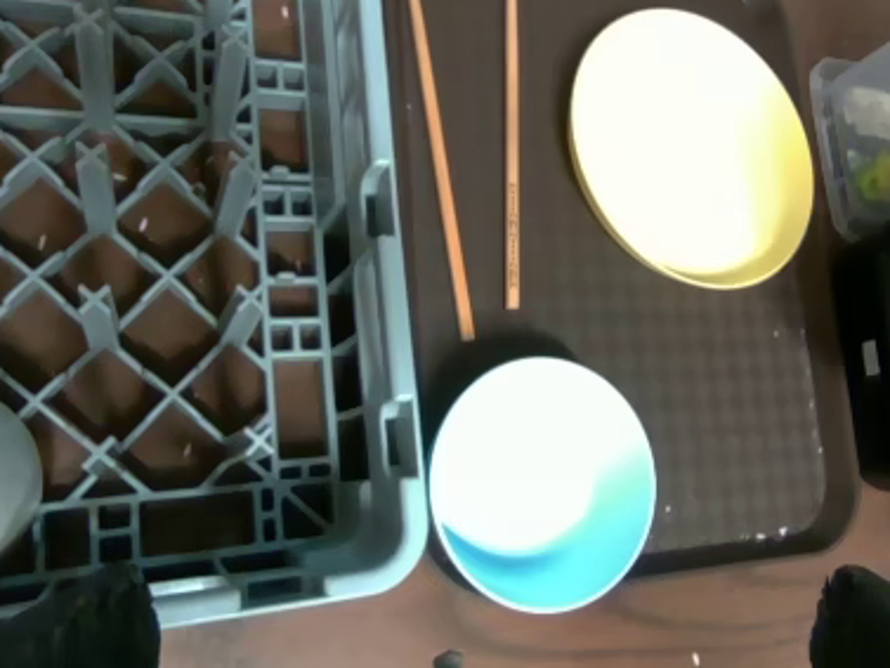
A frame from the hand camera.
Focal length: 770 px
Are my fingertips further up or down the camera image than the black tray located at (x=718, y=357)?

down

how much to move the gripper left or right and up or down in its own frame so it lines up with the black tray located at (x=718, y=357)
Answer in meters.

0.151 right, then 0.148 down

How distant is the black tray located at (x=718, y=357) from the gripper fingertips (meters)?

0.412

